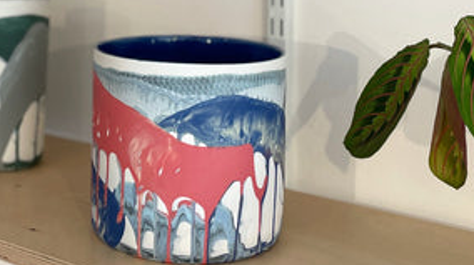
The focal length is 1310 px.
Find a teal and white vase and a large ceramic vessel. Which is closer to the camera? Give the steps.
Teal and white vase: pixel (5, 80), depth ≈ 111.0 cm
Large ceramic vessel: pixel (187, 147), depth ≈ 92.0 cm
Compare the depths: 92.0 < 111.0
Closer to the camera: large ceramic vessel
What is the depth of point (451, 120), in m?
0.90
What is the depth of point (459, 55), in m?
0.87
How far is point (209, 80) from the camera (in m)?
0.92
